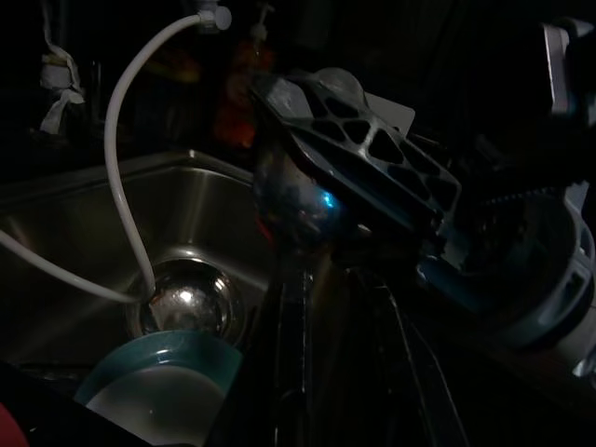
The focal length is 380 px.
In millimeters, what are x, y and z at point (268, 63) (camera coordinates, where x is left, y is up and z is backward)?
(61, 282, -687)

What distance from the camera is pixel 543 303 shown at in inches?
4.99

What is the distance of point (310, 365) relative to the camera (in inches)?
2.71

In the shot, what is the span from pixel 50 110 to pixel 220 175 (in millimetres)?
267

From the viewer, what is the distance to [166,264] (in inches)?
21.15

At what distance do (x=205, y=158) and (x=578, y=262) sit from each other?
1.997 feet

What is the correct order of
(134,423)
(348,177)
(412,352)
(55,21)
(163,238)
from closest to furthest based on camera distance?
(412,352), (348,177), (134,423), (55,21), (163,238)

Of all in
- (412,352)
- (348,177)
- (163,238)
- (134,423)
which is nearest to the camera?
(412,352)

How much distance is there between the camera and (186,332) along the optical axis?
0.430 meters

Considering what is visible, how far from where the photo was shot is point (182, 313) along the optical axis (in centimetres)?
51.4

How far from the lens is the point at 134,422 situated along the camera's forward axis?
1.096 ft

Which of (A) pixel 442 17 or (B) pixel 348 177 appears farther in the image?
(A) pixel 442 17

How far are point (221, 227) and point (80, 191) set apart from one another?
0.824ft

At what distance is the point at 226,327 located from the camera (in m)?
0.533

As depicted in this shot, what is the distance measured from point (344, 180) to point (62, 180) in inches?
17.12

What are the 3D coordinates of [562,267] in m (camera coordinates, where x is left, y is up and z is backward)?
(-0.087, -0.016, -0.127)

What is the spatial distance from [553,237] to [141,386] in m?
0.370

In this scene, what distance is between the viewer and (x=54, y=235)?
1.382 ft

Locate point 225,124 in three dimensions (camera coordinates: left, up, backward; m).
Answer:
(0.140, 0.176, -0.699)

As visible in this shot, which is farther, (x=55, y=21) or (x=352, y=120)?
(x=55, y=21)

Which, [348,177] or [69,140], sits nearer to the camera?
[348,177]

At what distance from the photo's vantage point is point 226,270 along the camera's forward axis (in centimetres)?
66.0

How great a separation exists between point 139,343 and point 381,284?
0.379 meters
